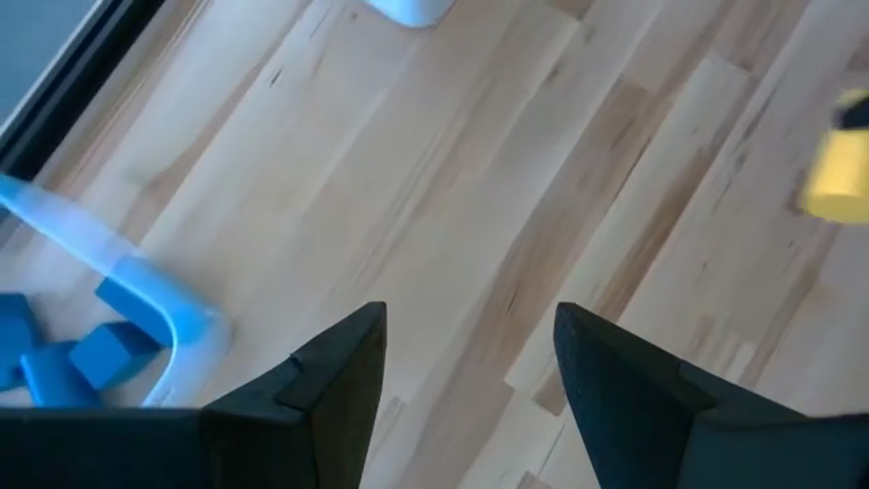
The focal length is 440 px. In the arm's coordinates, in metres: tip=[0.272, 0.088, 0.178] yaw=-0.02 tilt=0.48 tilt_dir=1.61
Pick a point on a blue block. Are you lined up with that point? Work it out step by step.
Blue block: pixel (116, 351)
Where the gripper would land: (463, 314)
Gap right in the picture: about -0.218 m
Gap up in the picture: about -0.021 m
Picture right, in the arm's axes = (cos(yaw), sin(yaw)) = (cos(-0.02), sin(-0.02)) = (1.000, -0.020)
Picture up, in the arm's axes = (-sin(yaw), cos(yaw)) = (0.020, 1.000)
Move = gap right * picture right + gap up * picture up = -0.218 * (1.000, -0.020) + (-0.021) * (0.020, 1.000) = (-0.218, -0.017) m
New position = tip + move = (0.272, 0.088) + (-0.218, -0.017) = (0.054, 0.071) m
Distance to move = sqrt((-0.218)^2 + (-0.017)^2) = 0.219 m
Lined up (within 0.02 m)? 0.219 >= 0.02, so no
